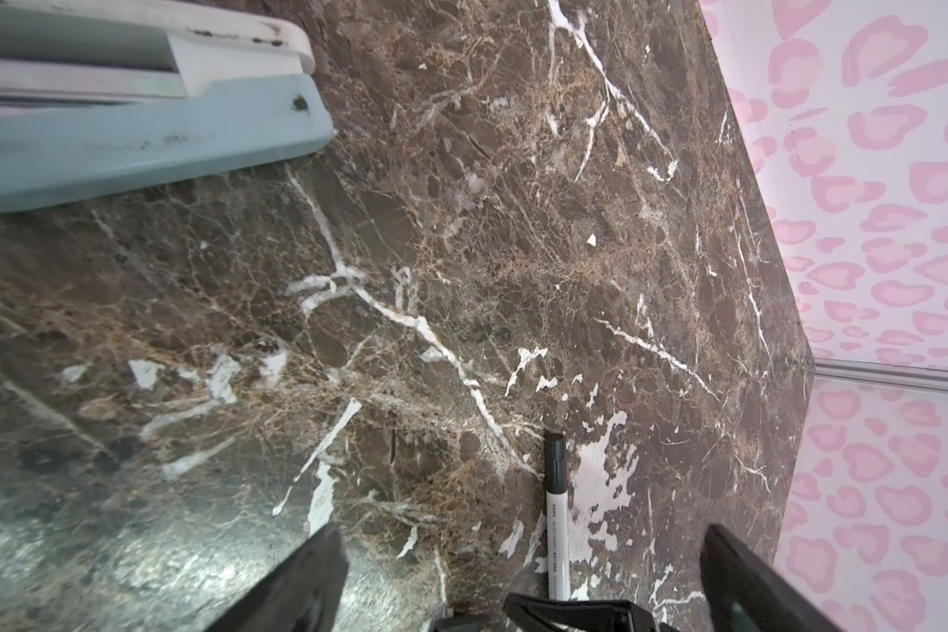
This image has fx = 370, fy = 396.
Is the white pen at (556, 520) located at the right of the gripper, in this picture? yes
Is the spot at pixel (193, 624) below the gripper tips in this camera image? yes
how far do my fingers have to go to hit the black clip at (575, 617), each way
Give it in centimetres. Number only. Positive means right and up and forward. (+3.6, -15.1, +6.4)
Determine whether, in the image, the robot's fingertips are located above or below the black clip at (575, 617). above
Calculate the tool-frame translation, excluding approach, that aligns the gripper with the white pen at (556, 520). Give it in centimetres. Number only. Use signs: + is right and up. (+3.0, -14.4)
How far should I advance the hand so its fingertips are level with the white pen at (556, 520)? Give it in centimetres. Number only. 12.1
